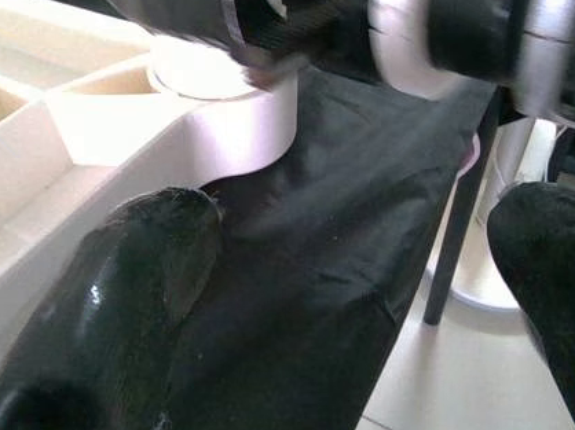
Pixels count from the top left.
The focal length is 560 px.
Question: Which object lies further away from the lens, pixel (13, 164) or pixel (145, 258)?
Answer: Pixel (13, 164).

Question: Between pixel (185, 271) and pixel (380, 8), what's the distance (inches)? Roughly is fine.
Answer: 2 inches.

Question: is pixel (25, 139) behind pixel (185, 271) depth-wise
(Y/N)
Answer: Y.

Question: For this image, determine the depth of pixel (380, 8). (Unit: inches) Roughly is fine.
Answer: 4 inches.

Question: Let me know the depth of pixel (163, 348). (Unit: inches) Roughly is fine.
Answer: 3 inches.

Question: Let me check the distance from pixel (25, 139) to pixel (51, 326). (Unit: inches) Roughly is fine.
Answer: 3 inches.

